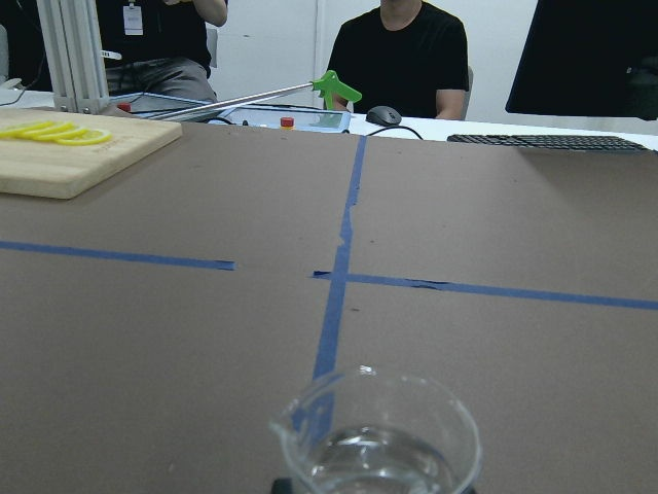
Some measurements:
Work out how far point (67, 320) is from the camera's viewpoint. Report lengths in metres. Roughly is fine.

About 0.26 metres.

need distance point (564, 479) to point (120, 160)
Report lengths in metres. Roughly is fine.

About 0.45 metres.

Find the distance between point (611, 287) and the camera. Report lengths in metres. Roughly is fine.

About 0.33 metres.

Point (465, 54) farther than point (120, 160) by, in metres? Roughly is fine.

About 1.09 metres.

